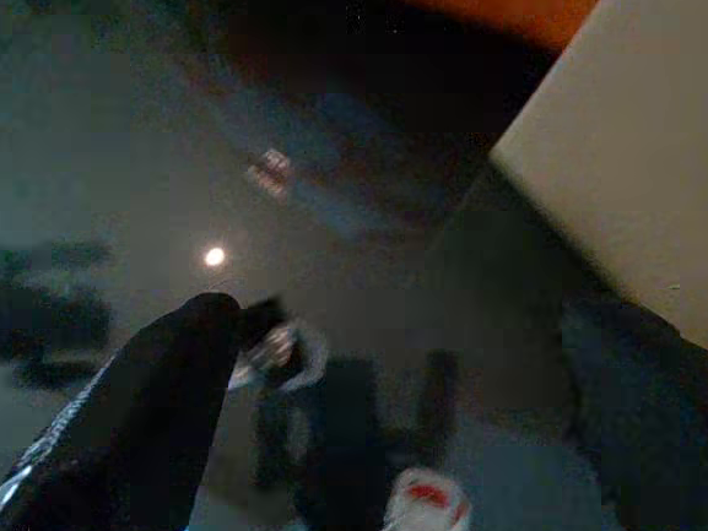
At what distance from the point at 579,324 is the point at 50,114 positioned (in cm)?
18.9

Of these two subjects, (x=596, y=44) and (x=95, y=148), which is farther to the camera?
(x=95, y=148)

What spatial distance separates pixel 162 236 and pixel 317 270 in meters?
0.055

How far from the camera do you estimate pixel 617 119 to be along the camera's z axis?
12.1 centimetres

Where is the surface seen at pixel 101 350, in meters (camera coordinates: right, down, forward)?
(-0.084, 0.028, 0.167)

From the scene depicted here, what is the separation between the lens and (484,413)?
0.558ft

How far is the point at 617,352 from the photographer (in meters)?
0.080

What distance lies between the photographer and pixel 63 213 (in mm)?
175

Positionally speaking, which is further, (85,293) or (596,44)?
(85,293)

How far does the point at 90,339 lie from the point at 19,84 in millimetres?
99

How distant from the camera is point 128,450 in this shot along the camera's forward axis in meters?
0.061

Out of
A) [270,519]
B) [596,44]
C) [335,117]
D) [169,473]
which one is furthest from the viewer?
[335,117]

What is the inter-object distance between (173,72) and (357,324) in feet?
0.382

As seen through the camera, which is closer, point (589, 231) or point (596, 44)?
point (596, 44)

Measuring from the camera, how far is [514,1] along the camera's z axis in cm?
15.2

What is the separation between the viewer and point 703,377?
69mm

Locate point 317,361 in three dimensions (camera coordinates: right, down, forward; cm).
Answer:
(-1.2, 3.2, 16.9)

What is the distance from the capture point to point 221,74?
0.188 meters

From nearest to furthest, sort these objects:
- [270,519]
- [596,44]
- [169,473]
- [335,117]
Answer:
[169,473], [596,44], [270,519], [335,117]

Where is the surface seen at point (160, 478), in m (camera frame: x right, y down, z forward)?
(-0.026, 0.029, 0.068)

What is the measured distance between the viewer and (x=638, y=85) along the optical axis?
0.110 meters

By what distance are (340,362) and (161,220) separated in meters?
0.080

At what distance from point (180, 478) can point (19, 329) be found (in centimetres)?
12.9
